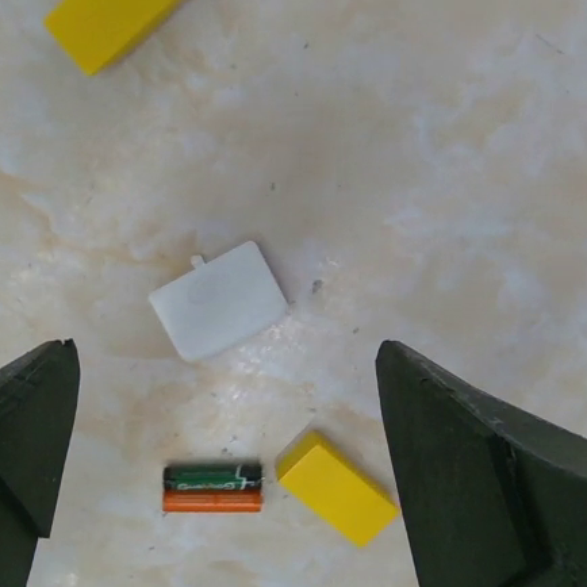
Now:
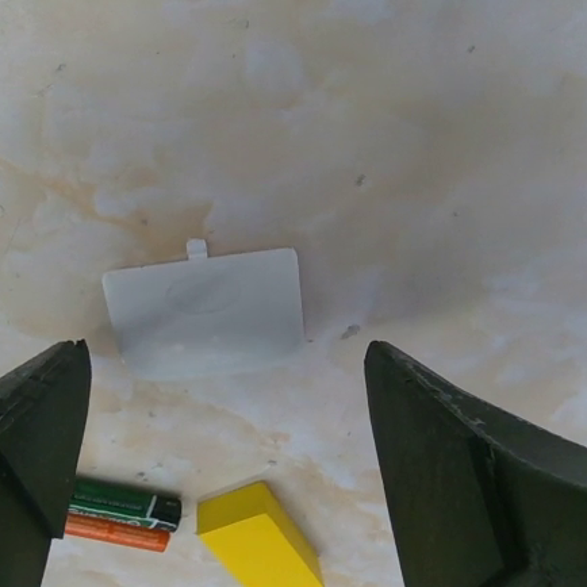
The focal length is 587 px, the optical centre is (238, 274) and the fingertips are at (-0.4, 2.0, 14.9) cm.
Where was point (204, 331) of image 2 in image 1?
[218, 314]
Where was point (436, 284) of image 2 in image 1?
[353, 235]
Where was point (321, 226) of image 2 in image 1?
[263, 222]
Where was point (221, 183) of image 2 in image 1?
[195, 217]
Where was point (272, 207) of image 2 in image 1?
[230, 220]
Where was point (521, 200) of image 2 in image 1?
[376, 162]
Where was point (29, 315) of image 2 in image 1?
[113, 341]
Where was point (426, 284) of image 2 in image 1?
[347, 237]
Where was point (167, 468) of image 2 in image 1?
[241, 439]
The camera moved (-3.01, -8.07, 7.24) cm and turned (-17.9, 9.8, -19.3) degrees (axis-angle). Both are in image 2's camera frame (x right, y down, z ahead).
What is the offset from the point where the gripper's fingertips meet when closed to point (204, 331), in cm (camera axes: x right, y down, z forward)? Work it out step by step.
Same point in image 1: (218, 314)
Lens distortion: small
Corrected for the turn = (218, 314) rotated by (17.9, -9.8, 19.3) degrees = (134, 102)
Disparity in y = 102 - 331 = -229 px
Pixels from centre = 102 - 274 = -172 px
Depth = (focal length * move down - pixels from centre * move ahead) / disparity = (587 * (-8.07) - (-172) * 7.24) / (-229) = (-4737.09 - (-1245.28)) / (-229) = -3491.81 / (-229) = 15.2 cm
Right of the camera = (x - centre x) * depth / focal length = (204 - 238) * 15.2 / 587 = -0.9 cm
Down from the camera = (y - centre y) * depth / focal length = (331 - 274) * 15.2 / 587 = 1.5 cm
Offset = (right, down, depth) - fingertips = (-0.9, 1.5, 15.2) - (-0.4, 2.0, 14.9) = (-0.5, -0.5, 0.3) cm
Would the fingertips close on that exact spot? maybe
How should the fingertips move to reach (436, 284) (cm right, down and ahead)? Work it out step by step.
Same point in image 1: (353, 235)
Lens distortion: small
Corrected for the turn = (353, 235) rotated by (17.9, -9.8, 19.3) degrees = (295, 73)
Disparity in y = 73 - 284 = -211 px
Pixels from centre = 73 - 274 = -201 px
Depth = (focal length * move down - pixels from centre * move ahead) / disparity = (587 * (-8.07) - (-201) * 7.24) / (-211) = (-4737.09 - (-1455.24)) / (-211) = -3281.85 / (-211) = 15.6 cm
Right of the camera = (x - centre x) * depth / focal length = (436 - 238) * 15.6 / 587 = 5.3 cm
Down from the camera = (y - centre y) * depth / focal length = (284 - 274) * 15.6 / 587 = 0.3 cm
Offset = (right, down, depth) - fingertips = (5.3, 0.3, 15.6) - (-0.4, 2.0, 14.9) = (5.7, -1.7, 0.7) cm
Would the fingertips close on that exact spot? no
